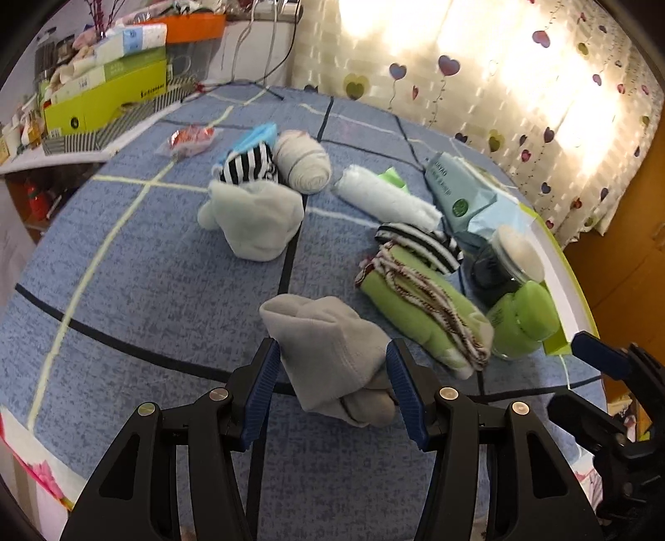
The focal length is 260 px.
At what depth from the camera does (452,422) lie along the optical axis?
0.06 meters

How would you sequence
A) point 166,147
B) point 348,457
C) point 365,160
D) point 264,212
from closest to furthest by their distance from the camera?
point 348,457, point 264,212, point 166,147, point 365,160

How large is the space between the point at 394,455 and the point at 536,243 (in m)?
0.46

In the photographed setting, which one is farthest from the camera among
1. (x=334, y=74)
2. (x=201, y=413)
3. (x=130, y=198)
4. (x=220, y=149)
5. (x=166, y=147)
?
(x=334, y=74)

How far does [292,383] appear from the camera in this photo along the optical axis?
126 millimetres

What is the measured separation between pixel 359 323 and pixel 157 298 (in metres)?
0.13

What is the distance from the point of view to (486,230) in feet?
0.78

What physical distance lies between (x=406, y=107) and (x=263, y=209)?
62.2cm

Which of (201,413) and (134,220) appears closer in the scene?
(201,413)

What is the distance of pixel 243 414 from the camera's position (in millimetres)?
69

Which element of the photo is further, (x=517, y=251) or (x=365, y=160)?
(x=365, y=160)

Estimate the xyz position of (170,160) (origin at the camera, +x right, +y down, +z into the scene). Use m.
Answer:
(-0.188, -0.140, 0.234)

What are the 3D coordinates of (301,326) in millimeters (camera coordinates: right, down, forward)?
(-14, 22, 120)

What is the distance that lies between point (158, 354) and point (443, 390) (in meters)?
0.15

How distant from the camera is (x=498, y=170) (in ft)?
1.76

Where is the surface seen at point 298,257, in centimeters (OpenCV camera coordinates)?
(-2.5, -1.7, 19.6)

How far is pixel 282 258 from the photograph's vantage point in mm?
192

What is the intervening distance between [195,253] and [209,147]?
0.18 m

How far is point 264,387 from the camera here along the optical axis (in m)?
0.09

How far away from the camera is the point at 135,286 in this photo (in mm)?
144

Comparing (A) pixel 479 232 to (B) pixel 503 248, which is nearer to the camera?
(B) pixel 503 248

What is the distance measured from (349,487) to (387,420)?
49 millimetres

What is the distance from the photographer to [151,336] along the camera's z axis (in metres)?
0.13
